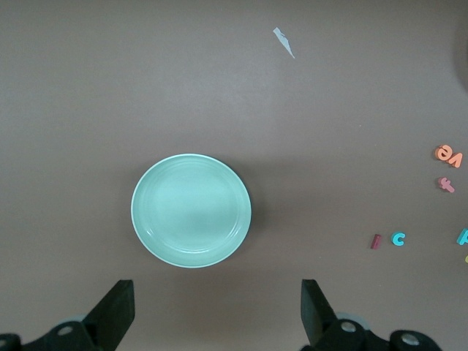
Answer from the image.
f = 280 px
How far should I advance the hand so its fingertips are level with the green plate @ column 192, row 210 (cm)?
32
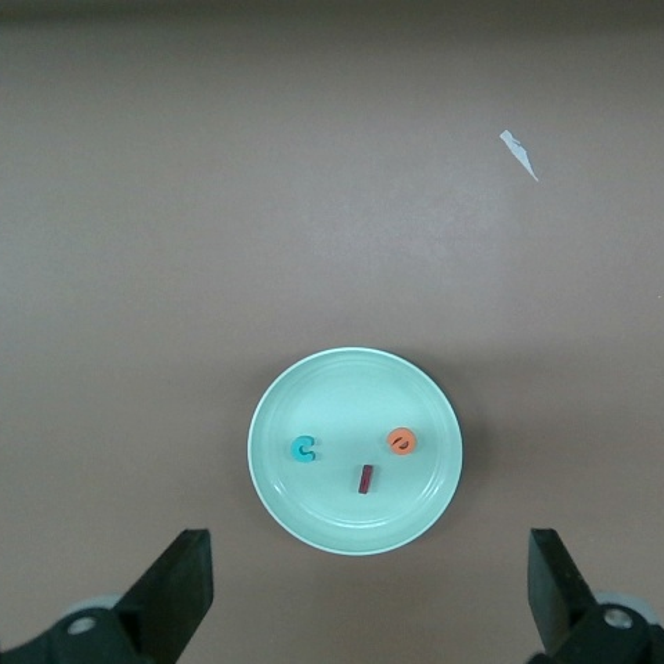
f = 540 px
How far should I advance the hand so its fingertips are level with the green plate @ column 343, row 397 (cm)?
34
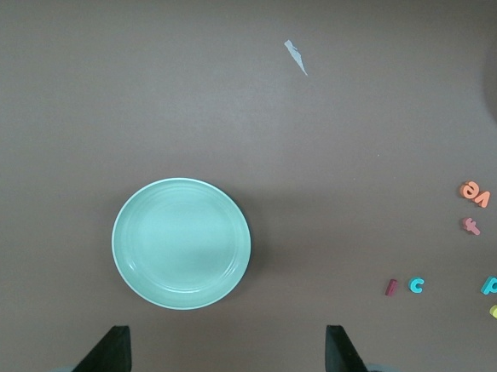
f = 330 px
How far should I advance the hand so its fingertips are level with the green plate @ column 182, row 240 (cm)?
33
